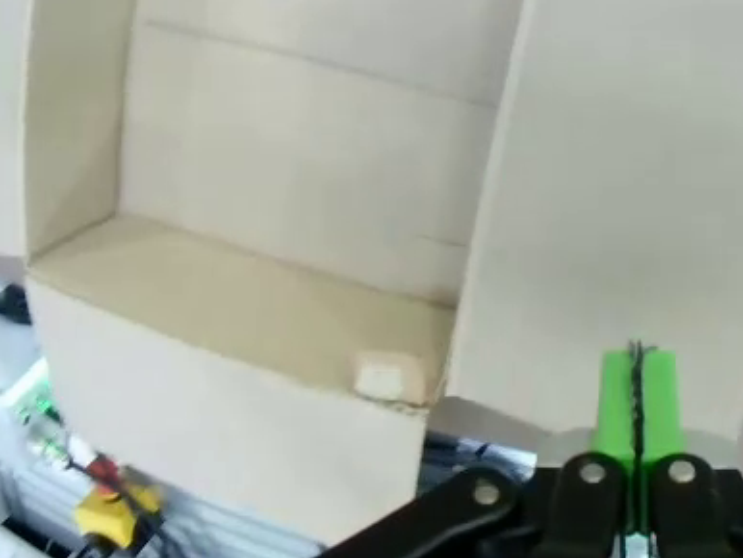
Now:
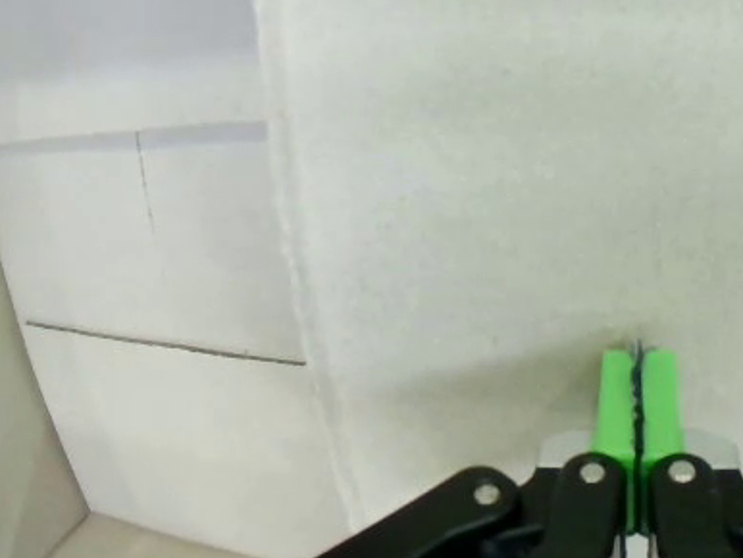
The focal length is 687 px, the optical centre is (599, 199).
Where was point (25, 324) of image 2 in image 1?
[144, 24]
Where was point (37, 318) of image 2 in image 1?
[163, 19]
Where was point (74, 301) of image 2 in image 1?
[211, 9]
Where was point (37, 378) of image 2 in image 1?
[129, 74]
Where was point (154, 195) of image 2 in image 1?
out of view
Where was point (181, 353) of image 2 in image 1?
[301, 64]
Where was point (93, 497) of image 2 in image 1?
[130, 196]
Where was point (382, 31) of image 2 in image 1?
out of view
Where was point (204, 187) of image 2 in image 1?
out of view
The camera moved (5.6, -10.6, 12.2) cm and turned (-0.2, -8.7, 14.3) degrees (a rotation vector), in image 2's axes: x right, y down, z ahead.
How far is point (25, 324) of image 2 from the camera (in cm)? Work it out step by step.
In image 1: (144, 24)
Lens distortion: too large to triangulate
Depth by eye ~ 26.1 cm
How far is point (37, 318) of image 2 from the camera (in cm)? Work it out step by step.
In image 1: (163, 19)
Lens distortion: too large to triangulate
Depth by eye ~ 25.9 cm
